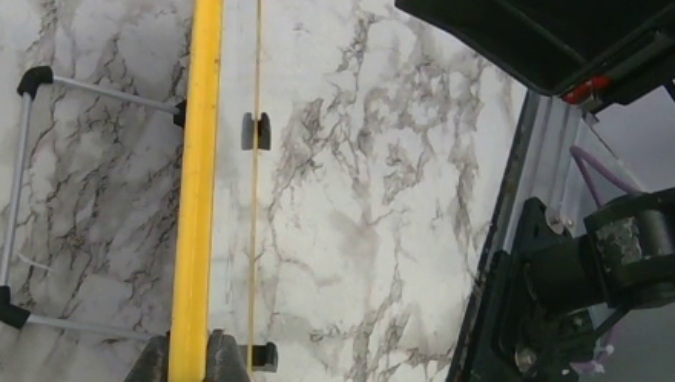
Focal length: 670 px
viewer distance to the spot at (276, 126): 51 cm.
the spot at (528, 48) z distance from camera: 30 cm.
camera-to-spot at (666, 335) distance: 80 cm.
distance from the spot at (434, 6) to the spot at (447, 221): 34 cm.
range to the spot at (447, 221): 61 cm.
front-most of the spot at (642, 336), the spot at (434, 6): The spot at (434, 6).
